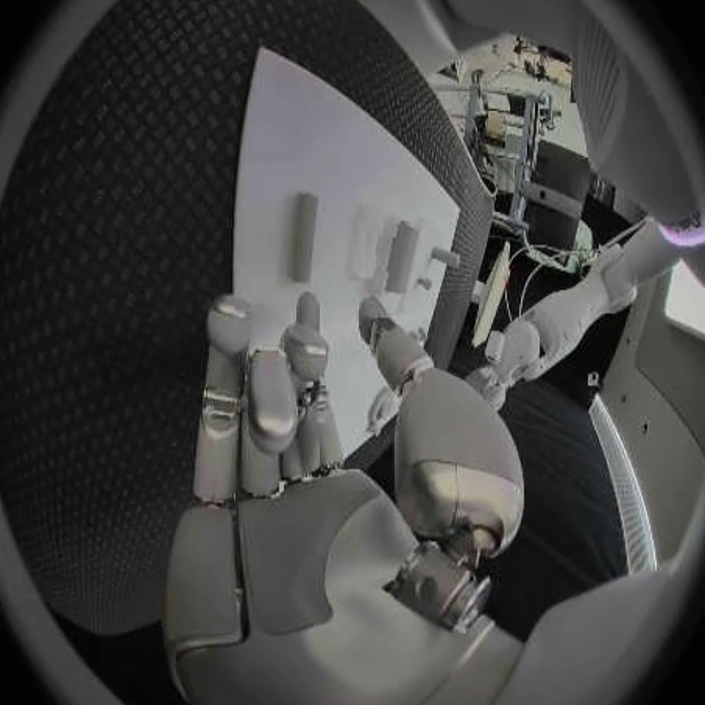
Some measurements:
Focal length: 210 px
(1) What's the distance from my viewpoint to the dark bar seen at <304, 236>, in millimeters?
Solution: 130 mm
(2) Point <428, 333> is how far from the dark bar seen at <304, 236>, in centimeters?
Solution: 37.3 cm
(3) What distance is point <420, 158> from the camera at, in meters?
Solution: 0.205 m
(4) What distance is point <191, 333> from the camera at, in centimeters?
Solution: 11.3 cm
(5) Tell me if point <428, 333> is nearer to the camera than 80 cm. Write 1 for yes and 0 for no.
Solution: 1
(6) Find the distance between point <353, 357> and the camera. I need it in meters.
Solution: 0.251 m
